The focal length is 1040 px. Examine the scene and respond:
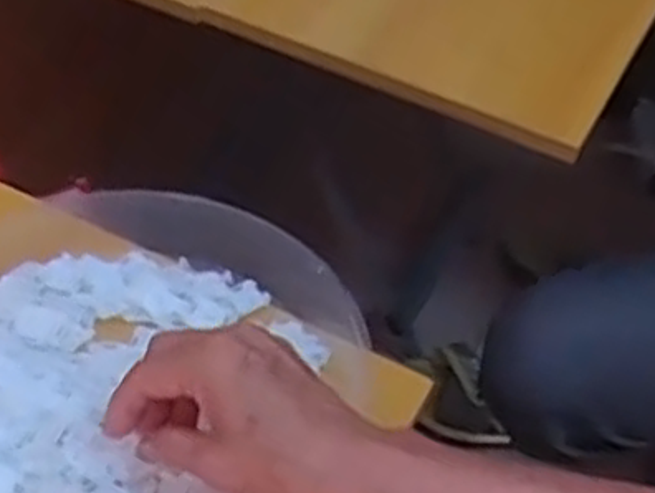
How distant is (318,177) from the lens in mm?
1158

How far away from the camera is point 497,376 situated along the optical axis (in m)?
0.724

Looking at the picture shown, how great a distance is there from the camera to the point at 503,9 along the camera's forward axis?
109.9 cm

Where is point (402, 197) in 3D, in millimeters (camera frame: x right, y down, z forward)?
(89, -58, 1239)

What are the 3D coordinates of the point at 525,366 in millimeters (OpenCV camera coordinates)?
(136, 83, 717)

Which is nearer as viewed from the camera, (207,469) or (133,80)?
(207,469)

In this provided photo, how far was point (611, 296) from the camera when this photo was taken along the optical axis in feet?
2.377

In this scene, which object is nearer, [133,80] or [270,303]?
[270,303]

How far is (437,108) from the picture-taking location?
0.734m

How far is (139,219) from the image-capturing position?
23.40 inches

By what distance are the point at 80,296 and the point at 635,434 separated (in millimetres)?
409

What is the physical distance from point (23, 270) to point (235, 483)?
215 mm

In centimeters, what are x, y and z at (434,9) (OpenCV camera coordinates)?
(11.5, -25.5, 113.8)

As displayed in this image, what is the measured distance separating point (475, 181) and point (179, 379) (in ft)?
2.850

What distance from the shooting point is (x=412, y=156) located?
1236 mm

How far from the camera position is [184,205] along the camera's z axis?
586mm

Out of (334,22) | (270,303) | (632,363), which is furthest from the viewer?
(334,22)

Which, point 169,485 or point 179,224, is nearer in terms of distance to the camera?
point 169,485

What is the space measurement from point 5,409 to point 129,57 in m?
0.628

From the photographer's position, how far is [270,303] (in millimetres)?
570

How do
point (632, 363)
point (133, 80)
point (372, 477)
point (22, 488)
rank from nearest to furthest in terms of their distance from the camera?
1. point (372, 477)
2. point (22, 488)
3. point (632, 363)
4. point (133, 80)

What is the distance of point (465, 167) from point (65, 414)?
0.822m

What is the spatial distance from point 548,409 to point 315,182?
503mm
